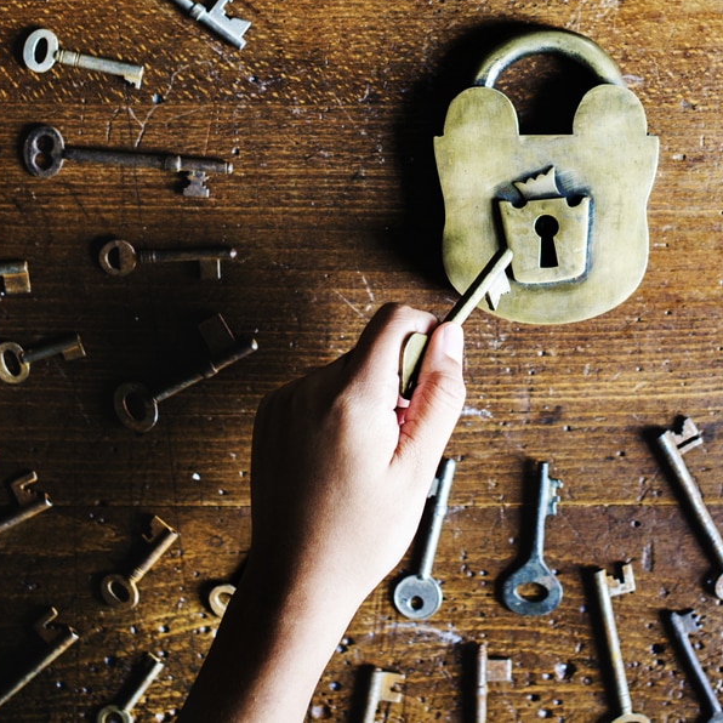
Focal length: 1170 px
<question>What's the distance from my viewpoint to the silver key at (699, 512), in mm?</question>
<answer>584 millimetres</answer>
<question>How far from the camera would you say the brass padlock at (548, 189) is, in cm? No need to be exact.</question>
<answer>55 centimetres</answer>
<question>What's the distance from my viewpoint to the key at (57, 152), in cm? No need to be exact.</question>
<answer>57 centimetres</answer>
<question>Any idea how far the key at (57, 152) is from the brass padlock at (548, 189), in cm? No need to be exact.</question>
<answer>24 centimetres</answer>
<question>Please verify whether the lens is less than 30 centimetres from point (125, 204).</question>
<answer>No</answer>
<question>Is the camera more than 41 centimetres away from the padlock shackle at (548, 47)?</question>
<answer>Yes</answer>
